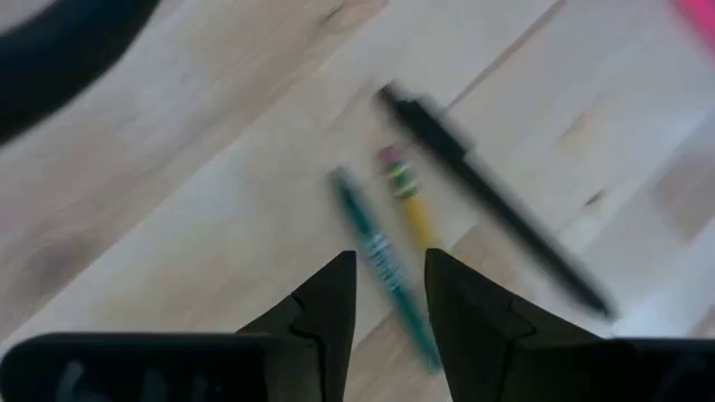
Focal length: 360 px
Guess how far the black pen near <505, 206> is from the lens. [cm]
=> 14.6
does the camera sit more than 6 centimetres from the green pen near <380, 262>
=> yes
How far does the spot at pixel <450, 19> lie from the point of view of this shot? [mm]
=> 140
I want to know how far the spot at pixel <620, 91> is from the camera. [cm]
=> 16.0
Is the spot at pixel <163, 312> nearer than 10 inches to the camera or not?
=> yes
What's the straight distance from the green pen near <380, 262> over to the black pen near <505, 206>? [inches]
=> 2.2
